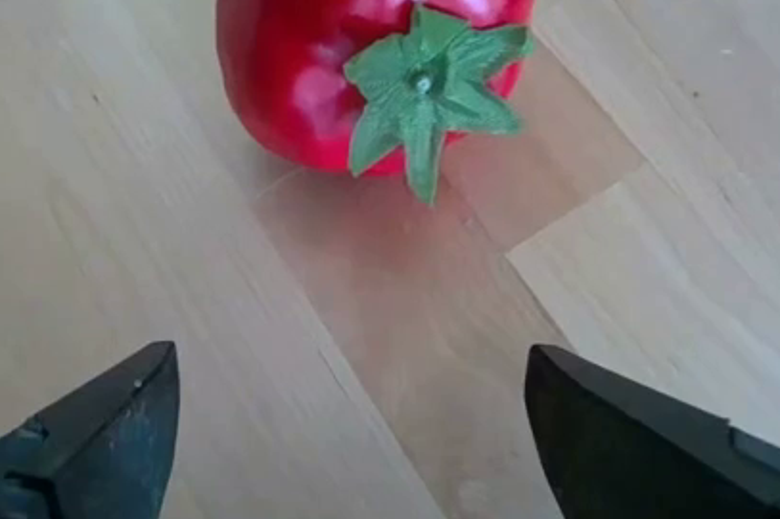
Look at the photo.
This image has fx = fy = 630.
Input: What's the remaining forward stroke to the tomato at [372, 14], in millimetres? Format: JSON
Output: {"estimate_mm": 35}
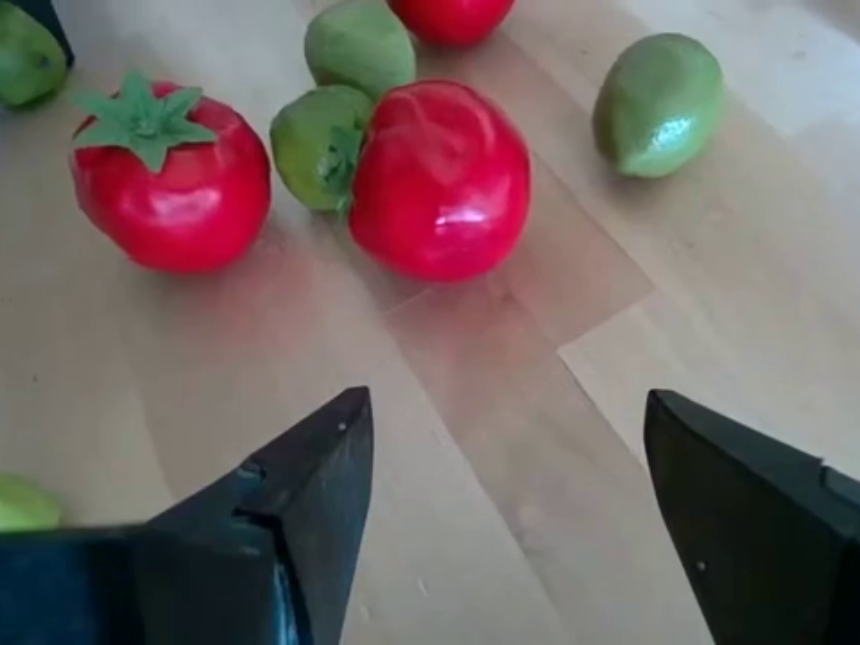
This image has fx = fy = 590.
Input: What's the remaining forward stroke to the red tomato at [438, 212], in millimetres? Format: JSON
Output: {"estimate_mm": 91}
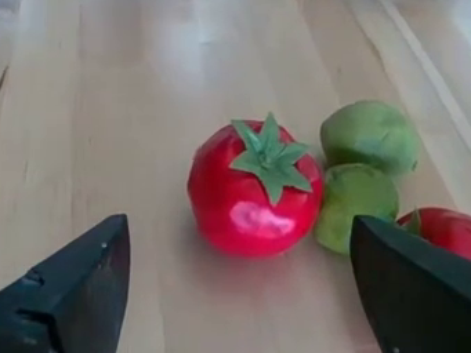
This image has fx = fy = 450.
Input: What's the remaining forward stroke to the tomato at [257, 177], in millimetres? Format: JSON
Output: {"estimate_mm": 95}
